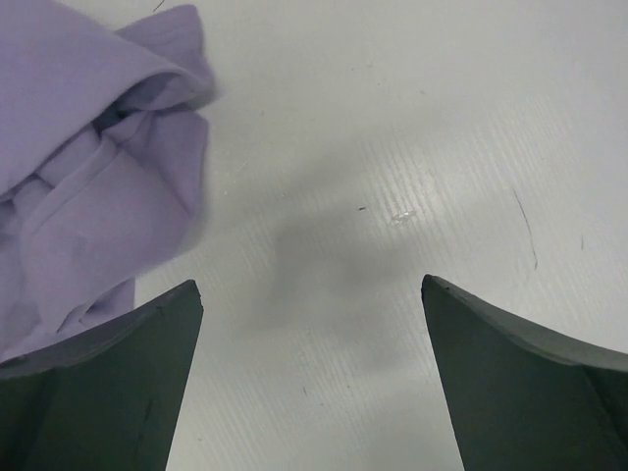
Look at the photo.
1. distance from camera to the purple shirt near [88, 167]? (in centimeters) Roughly is fine.
18
2. I want to know how far the spot at pixel [143, 327] is from the camera. (in centimeters) Roughly is fine.
10
3. Which has the larger depth value, the spot at pixel [470, 145] or the spot at pixel [65, 305]?
spot at pixel [470, 145]
4. Along the viewing direction, how far away is the spot at pixel [256, 444]? (in centimeters) Roughly is fine.
25
5. Find the depth of the spot at pixel [355, 283]. (in centimeters) Roughly is fine.
23
6. Find the distance between the spot at pixel [477, 219] and the camera. (in centimeters) Roughly is fine.
22
